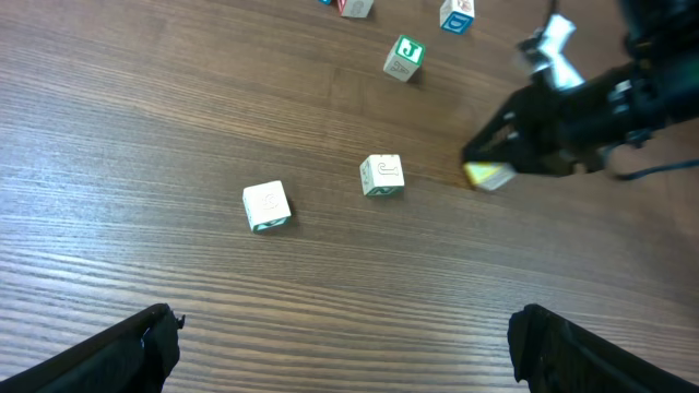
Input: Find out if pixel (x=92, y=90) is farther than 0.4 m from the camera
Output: no
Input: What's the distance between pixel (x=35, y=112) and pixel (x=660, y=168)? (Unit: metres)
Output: 0.711 m
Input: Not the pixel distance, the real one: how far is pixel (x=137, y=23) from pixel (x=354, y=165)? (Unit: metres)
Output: 0.234 m
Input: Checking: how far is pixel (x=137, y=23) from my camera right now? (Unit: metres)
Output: 0.315 m
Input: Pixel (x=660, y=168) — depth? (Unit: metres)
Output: 0.492 m
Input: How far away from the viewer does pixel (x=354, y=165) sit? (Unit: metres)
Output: 0.342 m
